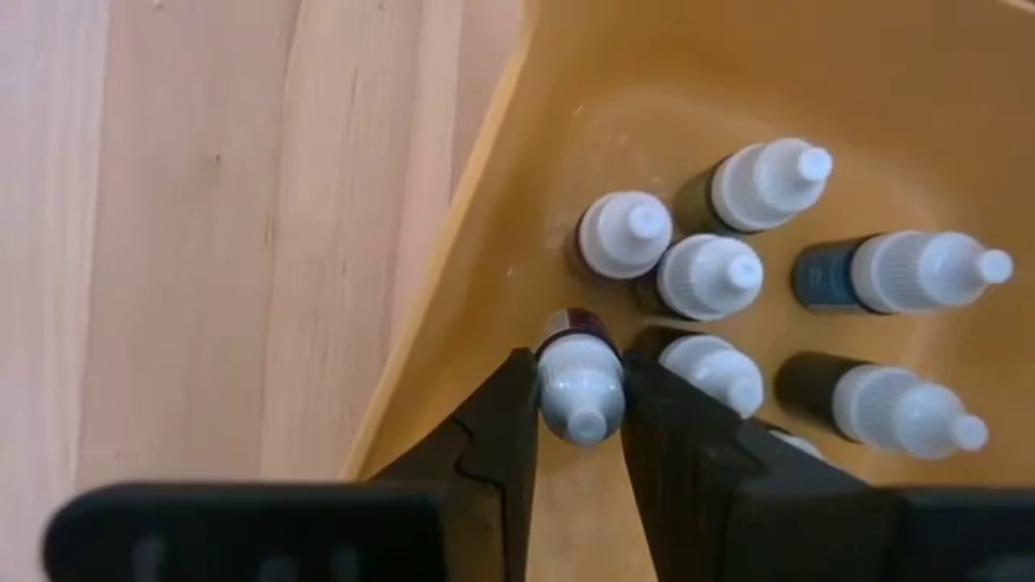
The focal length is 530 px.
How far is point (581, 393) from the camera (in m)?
0.085
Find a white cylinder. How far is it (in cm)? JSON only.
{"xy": [709, 272], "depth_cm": 9.6}
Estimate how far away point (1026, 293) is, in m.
0.122
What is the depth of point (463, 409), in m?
0.077
